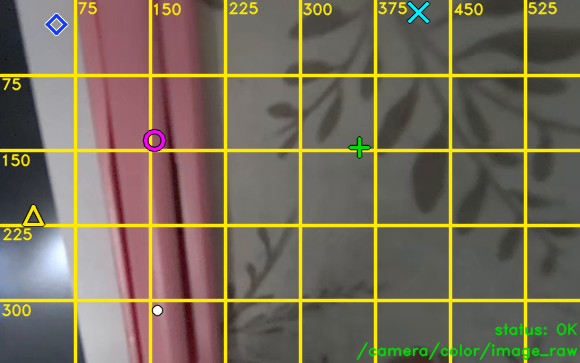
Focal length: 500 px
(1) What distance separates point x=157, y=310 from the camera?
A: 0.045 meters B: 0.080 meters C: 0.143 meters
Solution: B
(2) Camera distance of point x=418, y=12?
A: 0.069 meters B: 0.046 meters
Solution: A
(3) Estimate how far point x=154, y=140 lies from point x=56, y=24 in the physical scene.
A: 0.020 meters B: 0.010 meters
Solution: A
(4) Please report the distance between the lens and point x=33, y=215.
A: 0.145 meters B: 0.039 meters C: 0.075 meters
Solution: C
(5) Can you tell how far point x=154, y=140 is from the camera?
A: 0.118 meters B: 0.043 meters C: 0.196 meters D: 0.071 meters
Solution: D
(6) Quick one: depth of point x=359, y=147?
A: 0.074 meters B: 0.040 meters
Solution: A
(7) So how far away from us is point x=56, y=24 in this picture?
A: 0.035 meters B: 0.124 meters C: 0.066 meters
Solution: C
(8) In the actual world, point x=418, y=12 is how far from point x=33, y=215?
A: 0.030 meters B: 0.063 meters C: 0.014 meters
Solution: B
